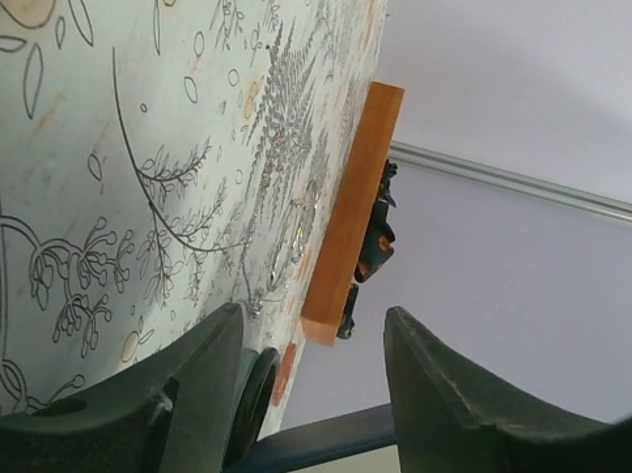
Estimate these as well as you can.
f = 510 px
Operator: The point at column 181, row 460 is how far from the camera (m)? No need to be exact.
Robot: Roughly 0.09 metres
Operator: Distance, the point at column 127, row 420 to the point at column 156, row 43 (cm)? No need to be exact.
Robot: Roughly 8 centimetres
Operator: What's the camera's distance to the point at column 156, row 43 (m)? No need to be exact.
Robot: Roughly 0.11 metres
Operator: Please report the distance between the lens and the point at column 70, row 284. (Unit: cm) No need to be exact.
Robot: Roughly 10 centimetres
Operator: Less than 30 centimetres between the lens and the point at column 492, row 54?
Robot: Nope
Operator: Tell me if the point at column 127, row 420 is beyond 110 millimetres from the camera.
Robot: Nope
